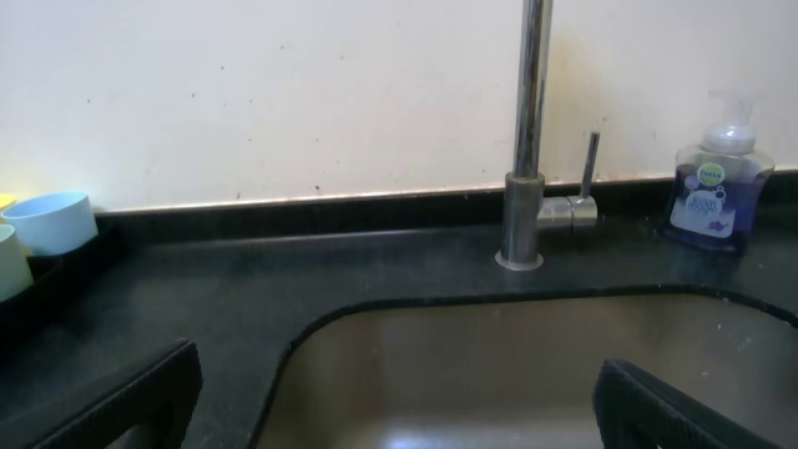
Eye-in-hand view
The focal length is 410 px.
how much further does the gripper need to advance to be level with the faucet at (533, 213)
28.2 centimetres

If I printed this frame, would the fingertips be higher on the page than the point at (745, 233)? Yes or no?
no

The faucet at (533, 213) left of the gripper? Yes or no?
no

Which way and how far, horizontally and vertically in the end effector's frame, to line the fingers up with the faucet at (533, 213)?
right 12.5 centimetres, then down 10.0 centimetres

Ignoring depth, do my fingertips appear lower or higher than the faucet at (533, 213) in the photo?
lower

